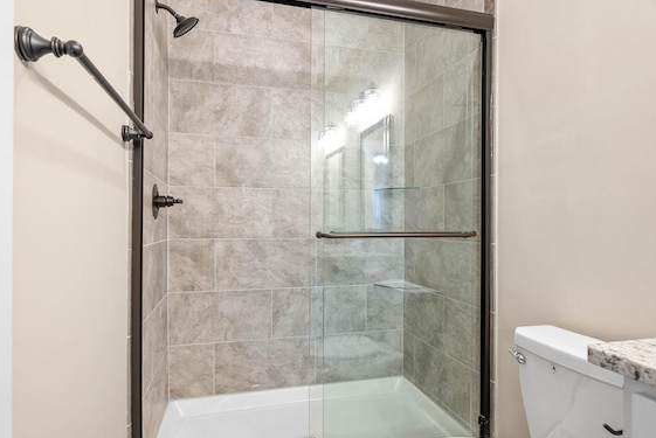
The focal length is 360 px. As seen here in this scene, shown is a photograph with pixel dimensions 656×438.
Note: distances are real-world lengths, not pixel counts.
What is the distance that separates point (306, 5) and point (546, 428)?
1.57 metres

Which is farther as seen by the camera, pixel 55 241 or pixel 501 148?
pixel 501 148

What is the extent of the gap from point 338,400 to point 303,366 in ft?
2.29

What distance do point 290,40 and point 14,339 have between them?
1974 millimetres

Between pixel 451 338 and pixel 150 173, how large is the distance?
1412 millimetres

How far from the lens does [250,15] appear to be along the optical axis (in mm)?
1968

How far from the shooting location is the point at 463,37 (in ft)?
5.00

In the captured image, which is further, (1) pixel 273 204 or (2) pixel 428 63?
(1) pixel 273 204

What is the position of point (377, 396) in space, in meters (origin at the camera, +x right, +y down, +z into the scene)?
(0.19, 0.72, 1.44)

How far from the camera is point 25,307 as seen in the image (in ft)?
1.71

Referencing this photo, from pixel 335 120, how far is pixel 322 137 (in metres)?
0.08

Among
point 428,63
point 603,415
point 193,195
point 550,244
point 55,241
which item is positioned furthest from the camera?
point 193,195

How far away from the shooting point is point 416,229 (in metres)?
1.47

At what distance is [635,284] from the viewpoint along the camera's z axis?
989 millimetres

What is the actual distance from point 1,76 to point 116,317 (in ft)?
2.41

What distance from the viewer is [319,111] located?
53.4 inches

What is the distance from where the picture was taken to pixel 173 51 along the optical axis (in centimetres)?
186

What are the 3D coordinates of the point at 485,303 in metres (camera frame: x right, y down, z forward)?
(0.65, 0.35, 1.51)

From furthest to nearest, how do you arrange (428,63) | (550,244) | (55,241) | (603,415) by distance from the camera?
(428,63), (550,244), (603,415), (55,241)

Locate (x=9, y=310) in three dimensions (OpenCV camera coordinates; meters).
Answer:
(-0.41, 0.12, 0.44)

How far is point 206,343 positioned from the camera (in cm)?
190

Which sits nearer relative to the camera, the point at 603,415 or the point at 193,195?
the point at 603,415

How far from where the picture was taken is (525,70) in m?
1.36
